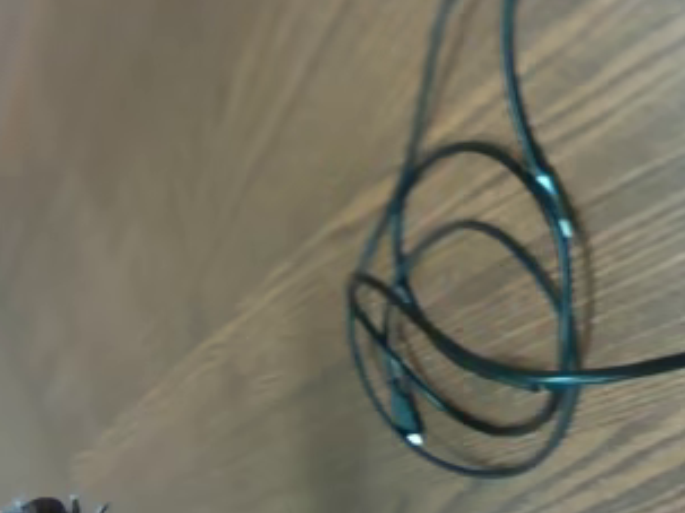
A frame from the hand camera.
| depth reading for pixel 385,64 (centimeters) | 37.1 |
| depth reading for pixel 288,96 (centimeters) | 44.1 |
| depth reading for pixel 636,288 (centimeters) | 28.6 |
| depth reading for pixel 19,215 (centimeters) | 88.4 |
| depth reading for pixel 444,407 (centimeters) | 39.4 |
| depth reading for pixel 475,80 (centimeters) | 32.7 |
